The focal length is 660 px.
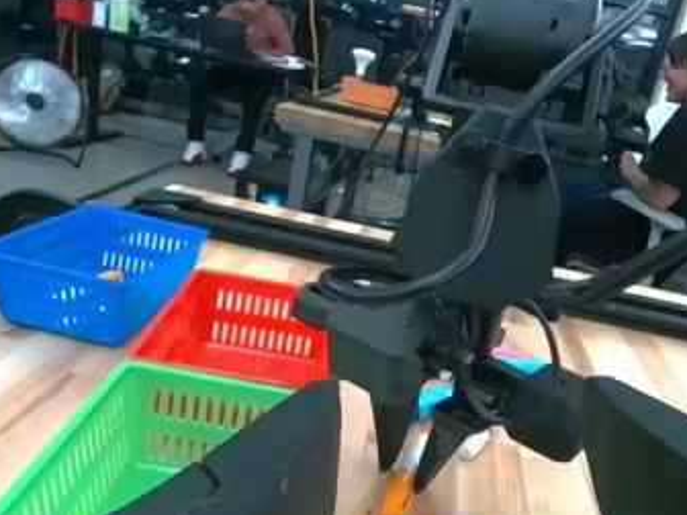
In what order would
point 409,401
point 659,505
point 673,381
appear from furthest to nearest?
point 673,381, point 409,401, point 659,505

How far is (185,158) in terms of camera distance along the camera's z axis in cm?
403.1

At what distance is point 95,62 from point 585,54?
12.961ft

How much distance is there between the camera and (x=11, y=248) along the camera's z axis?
0.509m

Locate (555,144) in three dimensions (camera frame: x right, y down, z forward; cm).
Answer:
(9.3, -5.0, 28.5)

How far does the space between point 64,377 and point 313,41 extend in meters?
3.455

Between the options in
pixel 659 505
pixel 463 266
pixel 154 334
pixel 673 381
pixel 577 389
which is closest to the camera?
pixel 659 505

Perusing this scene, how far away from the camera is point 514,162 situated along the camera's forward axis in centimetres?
24.3

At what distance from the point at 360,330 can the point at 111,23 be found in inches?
151.11

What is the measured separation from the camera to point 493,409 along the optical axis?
33.3 centimetres

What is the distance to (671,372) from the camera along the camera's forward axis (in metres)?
0.608

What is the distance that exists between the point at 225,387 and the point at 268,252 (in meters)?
0.397

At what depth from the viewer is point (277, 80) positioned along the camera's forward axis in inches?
143.24

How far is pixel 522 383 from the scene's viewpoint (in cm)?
32.7

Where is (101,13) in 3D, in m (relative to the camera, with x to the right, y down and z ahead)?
(-1.270, -1.288, 3.710)

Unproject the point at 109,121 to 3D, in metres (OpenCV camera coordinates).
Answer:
(-1.548, -0.900, 4.642)

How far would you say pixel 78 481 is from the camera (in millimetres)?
309

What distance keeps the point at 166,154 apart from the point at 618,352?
4.086m

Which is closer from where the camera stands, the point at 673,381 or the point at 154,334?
the point at 154,334

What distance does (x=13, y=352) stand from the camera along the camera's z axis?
18.30 inches

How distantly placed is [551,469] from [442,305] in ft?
0.644

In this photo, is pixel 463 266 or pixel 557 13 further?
pixel 557 13

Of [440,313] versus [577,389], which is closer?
[440,313]
